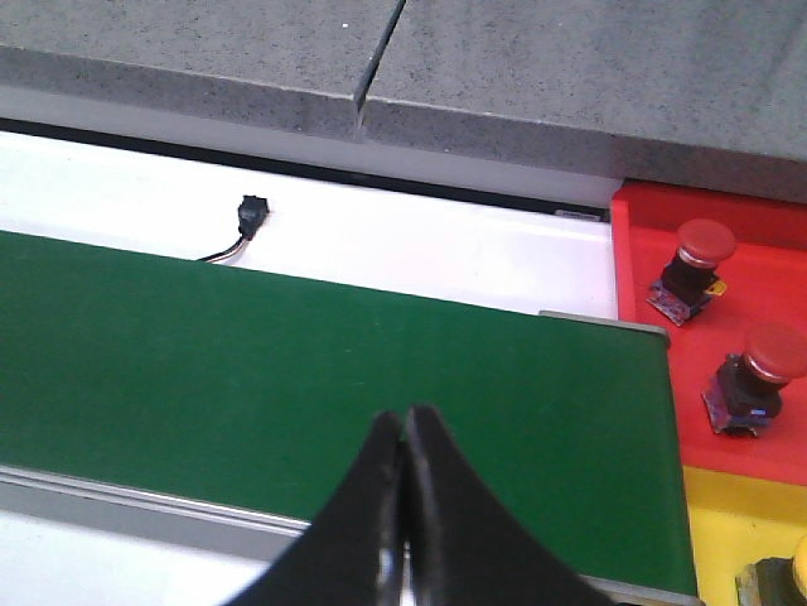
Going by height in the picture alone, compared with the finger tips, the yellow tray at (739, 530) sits lower.
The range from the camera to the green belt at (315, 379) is 35 cm.
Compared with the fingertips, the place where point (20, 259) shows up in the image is higher.
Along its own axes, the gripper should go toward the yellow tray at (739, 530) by 20 cm to the right and 19 cm down.
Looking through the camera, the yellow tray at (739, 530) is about 37 cm away.
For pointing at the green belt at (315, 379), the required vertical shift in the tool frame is down.
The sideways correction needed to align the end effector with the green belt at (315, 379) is 5 cm to the left.
